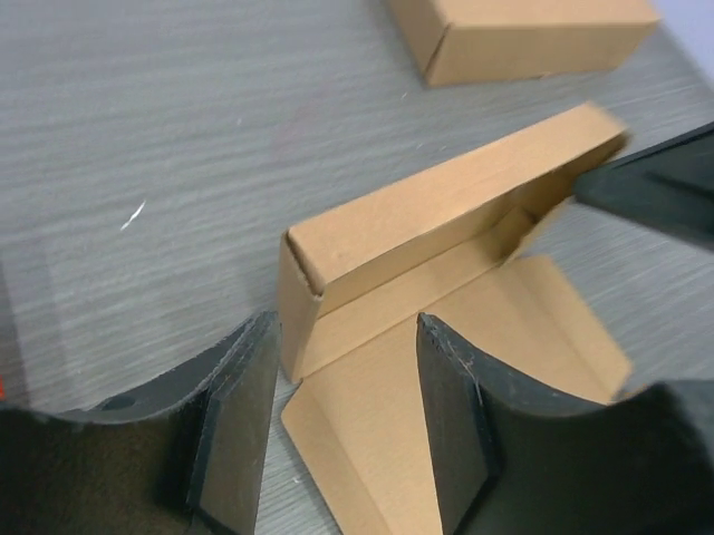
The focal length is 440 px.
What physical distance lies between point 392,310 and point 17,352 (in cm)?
23.0

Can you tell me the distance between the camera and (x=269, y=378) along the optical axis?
0.133 metres

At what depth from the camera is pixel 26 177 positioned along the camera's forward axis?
0.290 meters

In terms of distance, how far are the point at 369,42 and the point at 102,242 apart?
0.993 feet

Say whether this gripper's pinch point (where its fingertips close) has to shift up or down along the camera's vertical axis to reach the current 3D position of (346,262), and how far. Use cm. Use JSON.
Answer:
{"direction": "up", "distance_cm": 2.1}

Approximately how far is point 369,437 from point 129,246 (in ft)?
0.653

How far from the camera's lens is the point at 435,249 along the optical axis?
1.049ft

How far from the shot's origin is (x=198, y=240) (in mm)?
301

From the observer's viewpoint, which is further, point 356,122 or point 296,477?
point 356,122

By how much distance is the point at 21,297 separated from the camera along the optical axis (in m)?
0.260

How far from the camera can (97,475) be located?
0.050 m

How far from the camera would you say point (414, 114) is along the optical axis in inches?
15.62

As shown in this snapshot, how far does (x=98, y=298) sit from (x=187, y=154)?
0.403 ft

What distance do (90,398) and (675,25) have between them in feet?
2.554

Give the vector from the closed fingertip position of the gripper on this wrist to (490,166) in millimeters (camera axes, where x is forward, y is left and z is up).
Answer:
(56, -65, 67)

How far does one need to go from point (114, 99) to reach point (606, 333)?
0.425 meters

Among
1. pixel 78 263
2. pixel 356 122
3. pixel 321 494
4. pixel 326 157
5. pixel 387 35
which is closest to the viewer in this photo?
pixel 321 494

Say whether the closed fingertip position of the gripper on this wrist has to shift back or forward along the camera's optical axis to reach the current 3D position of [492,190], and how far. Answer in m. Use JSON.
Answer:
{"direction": "forward", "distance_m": 0.049}

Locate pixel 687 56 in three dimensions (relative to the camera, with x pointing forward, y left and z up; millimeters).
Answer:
(554, -421, 273)

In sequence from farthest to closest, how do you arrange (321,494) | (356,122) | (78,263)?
(356,122), (78,263), (321,494)

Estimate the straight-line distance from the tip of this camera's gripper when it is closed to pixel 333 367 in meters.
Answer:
0.145

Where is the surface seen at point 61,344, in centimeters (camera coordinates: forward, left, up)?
(25.5, 17.4, -4.4)

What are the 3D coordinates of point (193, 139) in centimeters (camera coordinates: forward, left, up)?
(33.2, 12.5, 9.9)

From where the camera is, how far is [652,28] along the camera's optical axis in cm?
45.5

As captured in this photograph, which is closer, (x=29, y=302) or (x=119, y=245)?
(x=29, y=302)

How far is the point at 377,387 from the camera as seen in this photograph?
28.8cm

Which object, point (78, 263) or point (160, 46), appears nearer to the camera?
point (78, 263)
